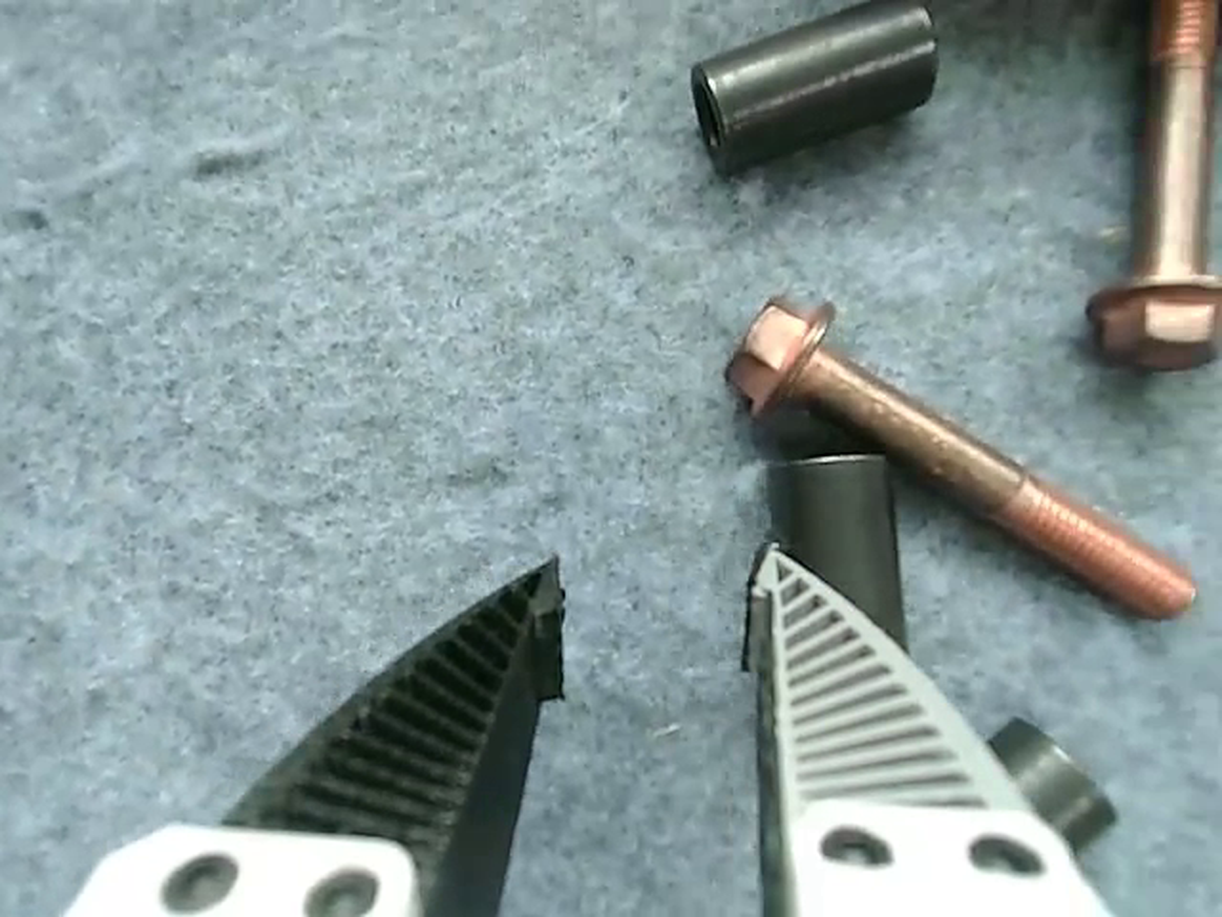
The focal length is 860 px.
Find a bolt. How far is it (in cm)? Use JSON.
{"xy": [946, 467], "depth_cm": 12.6}
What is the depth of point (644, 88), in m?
0.15
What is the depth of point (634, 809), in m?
0.13
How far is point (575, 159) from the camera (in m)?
0.15
